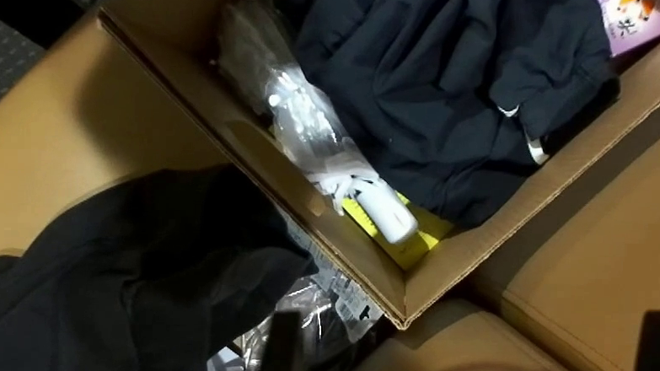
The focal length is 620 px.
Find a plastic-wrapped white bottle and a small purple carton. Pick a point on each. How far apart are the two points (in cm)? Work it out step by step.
Plastic-wrapped white bottle: pixel (384, 211), depth ≈ 52.3 cm
Small purple carton: pixel (632, 13), depth ≈ 48.5 cm
Gap across the image ≈ 24.5 cm
Depth gap = 52.3 - 48.5 = 3.8 cm
Straight-line distance = √(gap across the image² + depth gap²) = √(24.5² + 3.8²) = 24.8 cm
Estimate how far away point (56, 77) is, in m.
0.674
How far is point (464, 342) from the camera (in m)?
0.455
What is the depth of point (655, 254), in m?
0.383
